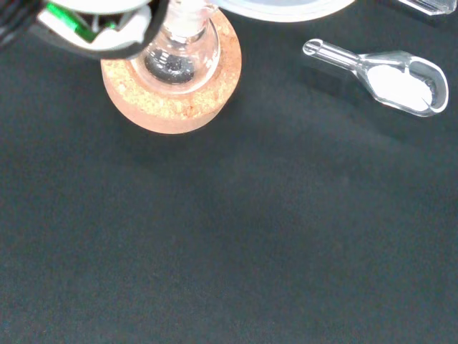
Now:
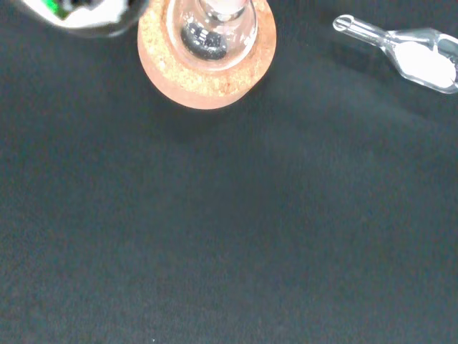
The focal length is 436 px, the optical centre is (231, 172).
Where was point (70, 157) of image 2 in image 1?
[27, 183]
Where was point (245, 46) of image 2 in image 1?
[207, 69]
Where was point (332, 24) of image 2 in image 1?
[302, 48]
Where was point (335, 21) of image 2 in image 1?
[305, 46]
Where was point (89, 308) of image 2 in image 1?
[42, 343]
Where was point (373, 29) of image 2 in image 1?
[343, 53]
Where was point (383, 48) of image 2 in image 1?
[354, 72]
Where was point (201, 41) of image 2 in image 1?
[163, 65]
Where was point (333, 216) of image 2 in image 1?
[306, 243]
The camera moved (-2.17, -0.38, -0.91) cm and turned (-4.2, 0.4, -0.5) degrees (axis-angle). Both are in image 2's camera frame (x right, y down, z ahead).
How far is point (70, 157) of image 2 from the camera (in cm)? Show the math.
In image 1: (27, 183)
Lens distortion: small
With the camera's turn undone = (27, 183) rotated by (4.2, -0.4, 0.5) degrees = (23, 149)
Disparity in x = 23 - 70 = -47 px
Pixels from centre = 23 - 231 = -208 px
Depth = (focal length × move right - pixels from centre × move ahead) / disparity = (436 × (-2.17) - (-208) × (-0.91)) / (-47) = (-946.12 - 189.28) / (-47) = -1135.4 / (-47) = 24.2 cm
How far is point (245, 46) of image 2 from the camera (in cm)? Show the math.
In image 1: (207, 69)
Lens distortion: small
With the camera's turn undone = (207, 69) rotated by (4.2, -0.4, 0.5) degrees = (204, 34)
Disparity in x = 204 - 245 = -41 px
Pixels from centre = 204 - 231 = -27 px
Depth = (focal length × move right - pixels from centre × move ahead) / disparity = (436 × (-2.17) - (-27) × (-0.91)) / (-41) = (-946.12 - 24.57) / (-41) = -970.69 / (-41) = 23.7 cm
